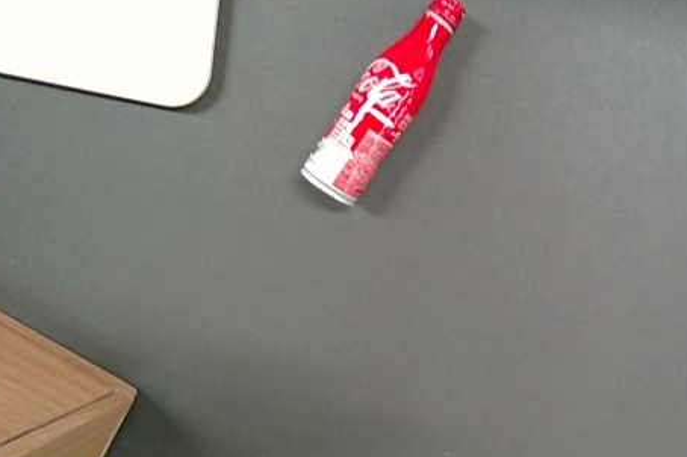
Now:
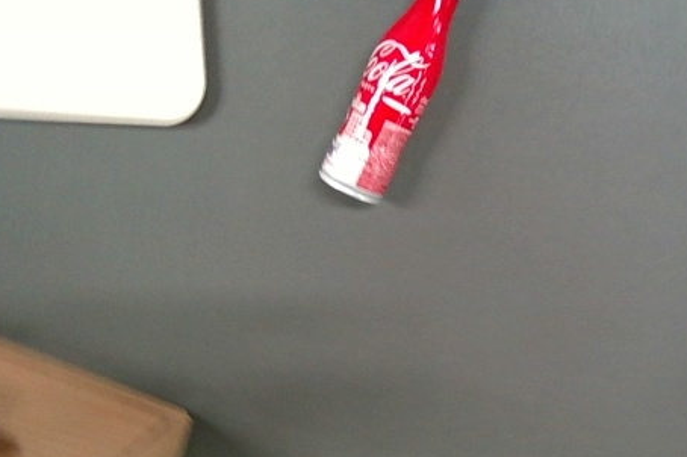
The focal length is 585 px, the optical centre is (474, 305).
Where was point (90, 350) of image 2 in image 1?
[50, 312]
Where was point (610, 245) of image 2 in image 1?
[567, 278]
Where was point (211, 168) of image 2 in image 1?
[201, 154]
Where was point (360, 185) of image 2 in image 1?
[337, 185]
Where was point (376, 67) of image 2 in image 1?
[367, 80]
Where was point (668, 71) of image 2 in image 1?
[635, 125]
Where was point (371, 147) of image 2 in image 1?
[352, 152]
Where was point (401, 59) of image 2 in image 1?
[391, 77]
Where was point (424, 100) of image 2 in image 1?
[408, 117]
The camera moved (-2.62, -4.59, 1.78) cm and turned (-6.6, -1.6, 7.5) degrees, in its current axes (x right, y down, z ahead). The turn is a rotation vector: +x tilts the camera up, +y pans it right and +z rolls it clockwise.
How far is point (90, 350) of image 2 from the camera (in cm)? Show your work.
Match in image 1: (50, 312)
Lens distortion: small
Corrected for the turn = (50, 312) rotated by (6.6, 1.6, -7.5) degrees = (75, 298)
Disparity in y = 298 - 350 = -52 px
Pixels from centre = 298 - 305 = -7 px
Depth = (focal length × move down - pixels from centre × move ahead) / disparity = (585 × (-4.59) - (-7) × 1.78) / (-52) = (-2685.15 - (-12.46)) / (-52) = -2672.69 / (-52) = 51.4 cm
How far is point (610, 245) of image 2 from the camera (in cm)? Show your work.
Match in image 1: (567, 278)
Lens distortion: small
Corrected for the turn = (567, 278) rotated by (6.6, 1.6, -7.5) degrees = (576, 196)
Disparity in y = 196 - 245 = -49 px
Pixels from centre = 196 - 305 = -109 px
Depth = (focal length × move down - pixels from centre × move ahead) / disparity = (585 × (-4.59) - (-109) × 1.78) / (-49) = (-2685.15 - (-194.02)) / (-49) = -2491.13 / (-49) = 50.8 cm
